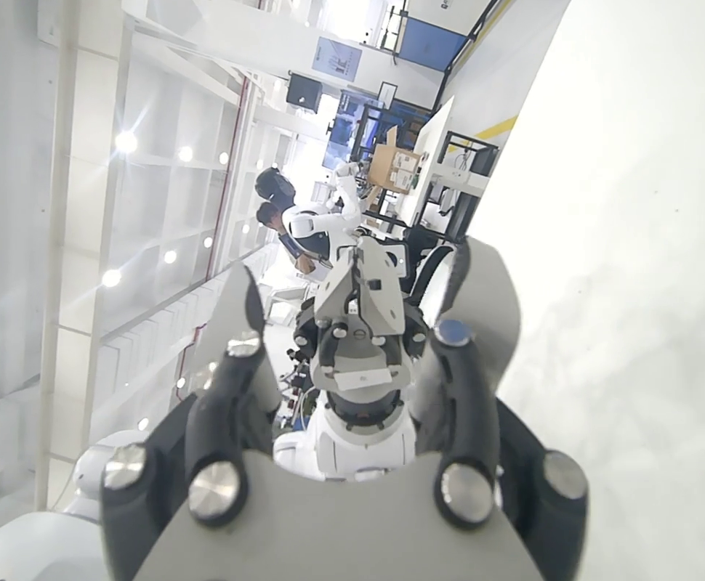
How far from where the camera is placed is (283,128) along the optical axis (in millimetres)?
4887

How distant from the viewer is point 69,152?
9.200 ft

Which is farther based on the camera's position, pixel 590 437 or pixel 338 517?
pixel 590 437

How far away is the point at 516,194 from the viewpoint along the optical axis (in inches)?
17.32

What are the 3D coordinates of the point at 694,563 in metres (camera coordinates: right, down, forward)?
(0.168, 0.132, 0.162)

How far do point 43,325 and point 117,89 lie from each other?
228.1 cm

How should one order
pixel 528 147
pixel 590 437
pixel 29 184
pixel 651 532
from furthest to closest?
pixel 29 184 > pixel 528 147 > pixel 590 437 > pixel 651 532

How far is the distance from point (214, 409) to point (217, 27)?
433.4 cm

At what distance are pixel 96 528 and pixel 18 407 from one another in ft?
14.333

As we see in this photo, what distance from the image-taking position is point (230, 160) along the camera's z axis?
15.696 feet

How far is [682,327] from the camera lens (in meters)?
0.192

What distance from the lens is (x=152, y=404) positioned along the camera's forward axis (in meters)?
5.058

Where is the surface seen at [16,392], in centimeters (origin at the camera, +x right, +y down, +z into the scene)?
(-328.6, 97.3, 345.2)

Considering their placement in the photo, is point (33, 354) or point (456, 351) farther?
point (33, 354)

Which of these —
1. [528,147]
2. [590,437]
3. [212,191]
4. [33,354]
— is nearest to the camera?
[590,437]

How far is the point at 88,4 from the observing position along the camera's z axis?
7.987 feet

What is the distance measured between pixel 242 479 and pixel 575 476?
2.69 inches

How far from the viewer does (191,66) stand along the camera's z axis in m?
3.528

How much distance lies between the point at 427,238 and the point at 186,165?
11.938ft

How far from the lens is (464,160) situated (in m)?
2.394

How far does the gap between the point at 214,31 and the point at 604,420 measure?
4331mm

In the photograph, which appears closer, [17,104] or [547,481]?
[547,481]

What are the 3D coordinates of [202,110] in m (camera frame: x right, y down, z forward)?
(-1.938, -2.363, 4.092)
